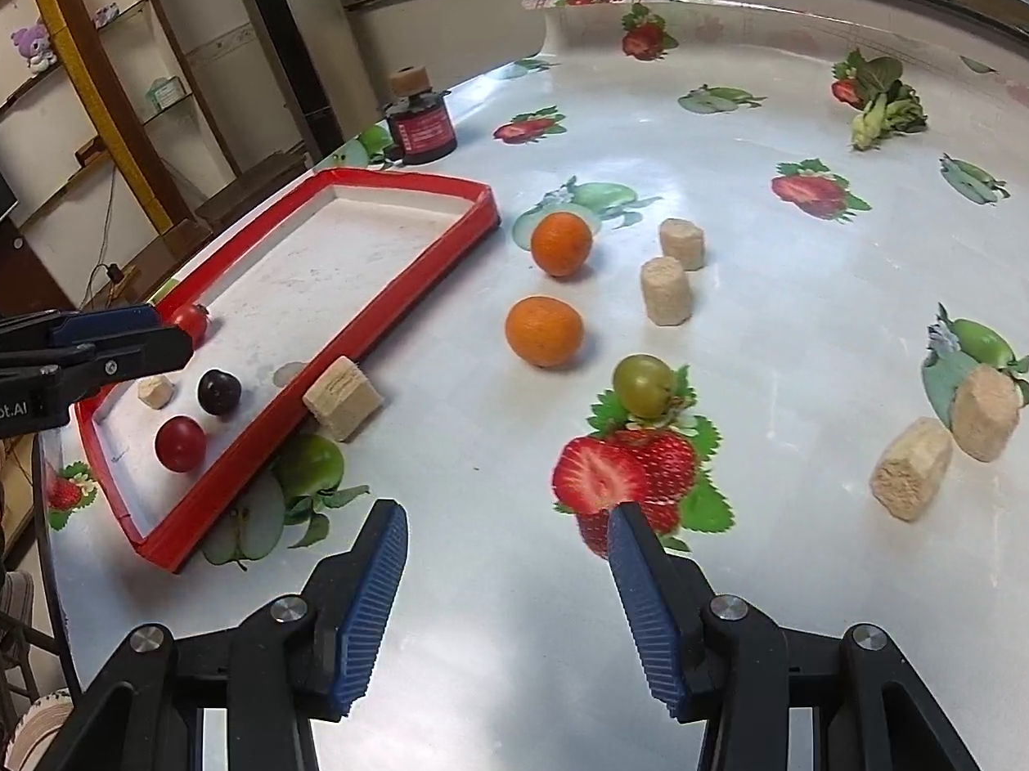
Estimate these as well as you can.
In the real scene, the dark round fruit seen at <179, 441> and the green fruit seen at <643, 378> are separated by 24 centimetres, point to point.
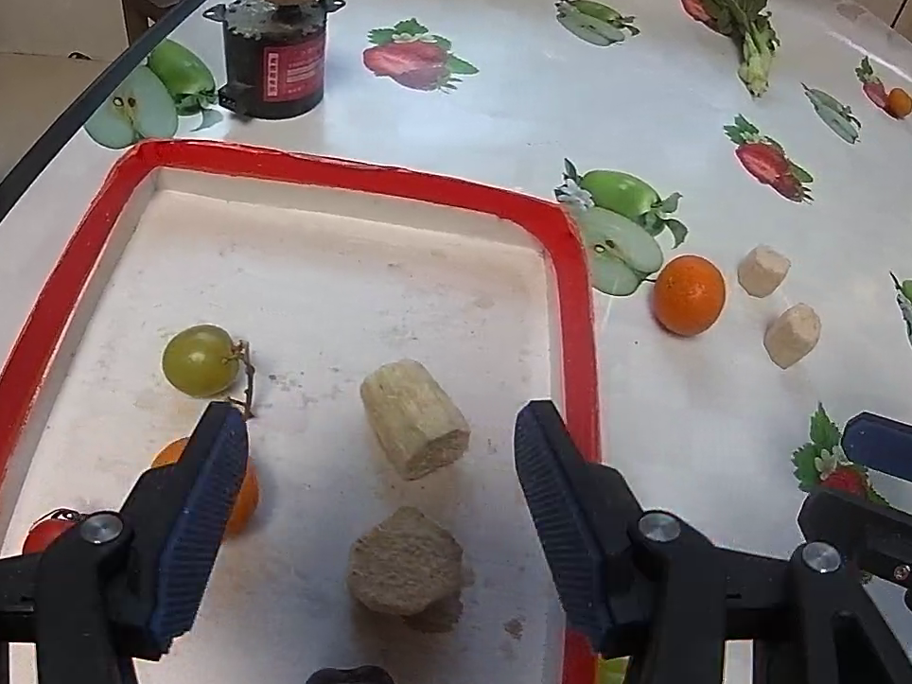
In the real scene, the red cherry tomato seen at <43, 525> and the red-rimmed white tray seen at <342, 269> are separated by 16 centimetres, point to point.
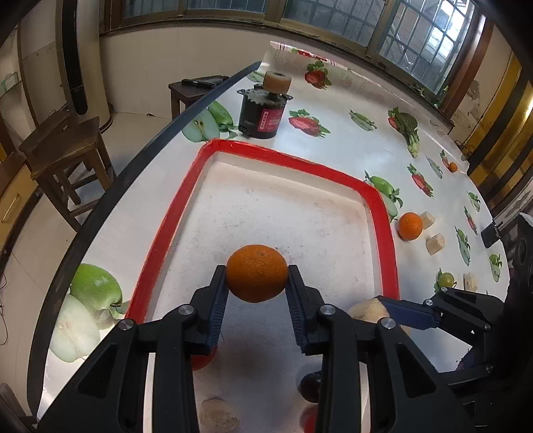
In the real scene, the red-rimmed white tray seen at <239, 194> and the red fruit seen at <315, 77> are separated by 46 centimetres, point to point.
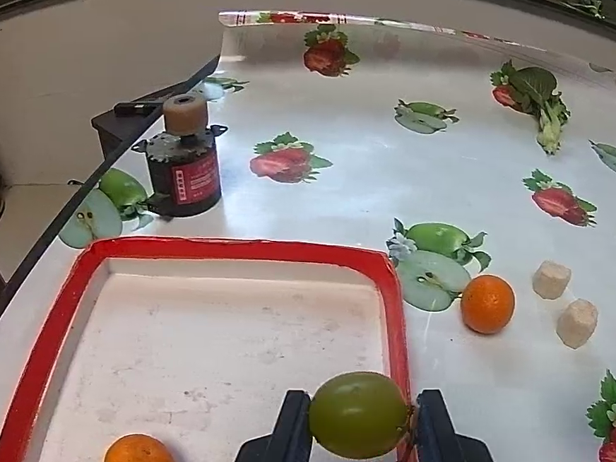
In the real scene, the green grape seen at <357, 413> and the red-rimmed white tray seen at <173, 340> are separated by 17 centimetres, point to point.
